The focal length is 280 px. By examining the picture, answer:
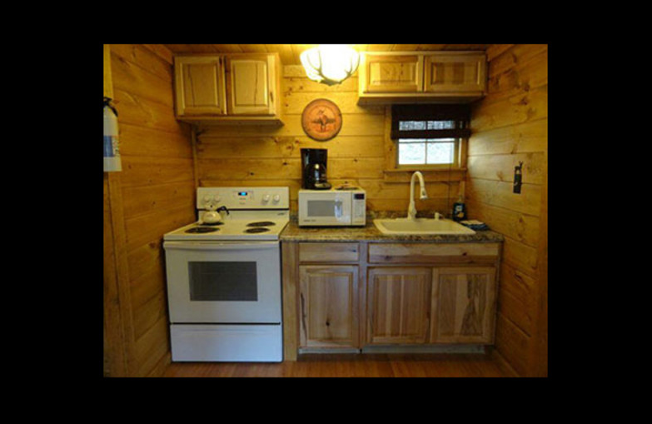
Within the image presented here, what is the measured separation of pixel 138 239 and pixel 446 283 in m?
1.89

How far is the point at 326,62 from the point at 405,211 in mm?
1369

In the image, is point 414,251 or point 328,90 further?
point 328,90

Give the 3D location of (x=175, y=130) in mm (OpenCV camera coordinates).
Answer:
(-1085, -587, 2045)

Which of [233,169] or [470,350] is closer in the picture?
[470,350]

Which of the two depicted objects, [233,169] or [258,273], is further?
[233,169]

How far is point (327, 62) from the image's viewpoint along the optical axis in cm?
152

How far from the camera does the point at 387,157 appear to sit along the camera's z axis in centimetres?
235

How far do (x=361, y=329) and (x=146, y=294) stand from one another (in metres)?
1.36

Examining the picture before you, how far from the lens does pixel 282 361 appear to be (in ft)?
6.34

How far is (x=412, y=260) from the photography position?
1.86m

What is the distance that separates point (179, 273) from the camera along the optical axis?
184 centimetres

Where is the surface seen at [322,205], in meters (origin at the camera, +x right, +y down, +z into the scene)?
(-0.02, -0.05, 2.06)

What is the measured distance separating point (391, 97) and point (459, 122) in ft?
2.21

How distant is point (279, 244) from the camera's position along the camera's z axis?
72.8 inches

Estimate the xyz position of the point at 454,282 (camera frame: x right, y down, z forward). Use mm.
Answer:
(840, 464, 1870)

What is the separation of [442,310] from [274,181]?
63.0 inches

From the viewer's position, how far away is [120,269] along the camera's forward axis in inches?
56.8

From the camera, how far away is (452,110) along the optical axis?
2266mm

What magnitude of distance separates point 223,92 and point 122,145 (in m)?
0.82

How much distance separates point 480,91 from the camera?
6.54 ft
